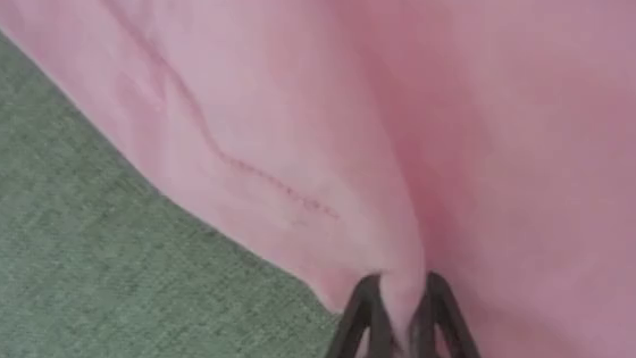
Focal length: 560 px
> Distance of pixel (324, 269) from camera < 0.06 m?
no
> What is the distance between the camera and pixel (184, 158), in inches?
It's roughly 4.6 in from the lens.
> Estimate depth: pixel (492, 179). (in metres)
Somewhere near 0.107 m.
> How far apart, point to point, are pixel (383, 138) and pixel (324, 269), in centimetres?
Looks like 2.8 cm.
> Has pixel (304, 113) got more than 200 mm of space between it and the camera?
no
